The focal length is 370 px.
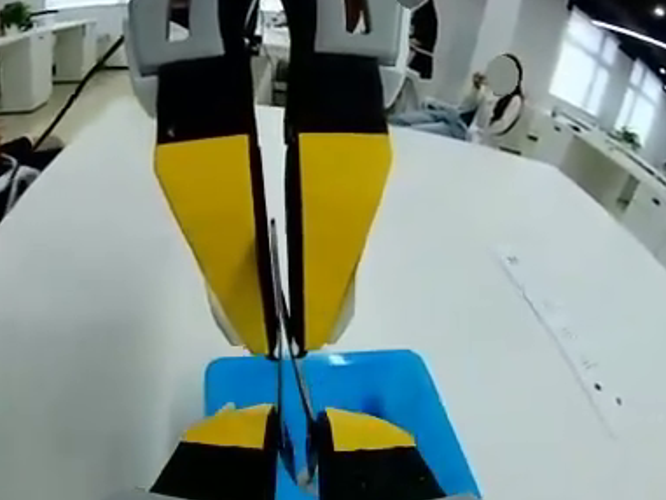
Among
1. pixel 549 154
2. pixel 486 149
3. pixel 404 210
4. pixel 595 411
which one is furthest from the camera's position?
pixel 549 154

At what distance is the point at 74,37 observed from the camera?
8.806ft

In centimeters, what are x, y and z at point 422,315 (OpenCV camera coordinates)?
(7.9, 5.8, 31.8)

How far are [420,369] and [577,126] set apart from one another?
3.572 metres

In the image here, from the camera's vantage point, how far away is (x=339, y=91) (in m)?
0.077

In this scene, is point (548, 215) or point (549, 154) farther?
point (549, 154)

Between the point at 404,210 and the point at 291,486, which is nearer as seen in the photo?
the point at 291,486

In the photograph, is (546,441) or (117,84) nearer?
(546,441)

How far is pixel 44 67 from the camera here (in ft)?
7.448

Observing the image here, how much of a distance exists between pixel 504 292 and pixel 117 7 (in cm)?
473.1

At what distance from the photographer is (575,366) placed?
11.89 inches

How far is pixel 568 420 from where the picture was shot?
0.808ft

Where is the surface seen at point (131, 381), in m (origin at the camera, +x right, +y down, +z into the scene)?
(-0.125, 0.085, 0.198)

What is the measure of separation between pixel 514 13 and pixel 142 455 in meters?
4.647

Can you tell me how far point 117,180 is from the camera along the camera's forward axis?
1.236 ft

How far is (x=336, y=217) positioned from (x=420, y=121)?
230.3cm

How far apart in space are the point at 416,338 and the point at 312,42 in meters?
0.258

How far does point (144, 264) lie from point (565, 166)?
328.8cm

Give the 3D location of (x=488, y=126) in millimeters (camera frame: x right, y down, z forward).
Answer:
(924, -713, 1953)

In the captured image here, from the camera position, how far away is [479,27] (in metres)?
3.882

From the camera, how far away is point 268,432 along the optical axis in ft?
0.278

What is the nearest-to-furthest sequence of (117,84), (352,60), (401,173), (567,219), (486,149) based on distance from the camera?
(352,60)
(401,173)
(567,219)
(486,149)
(117,84)

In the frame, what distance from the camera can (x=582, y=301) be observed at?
40.2cm
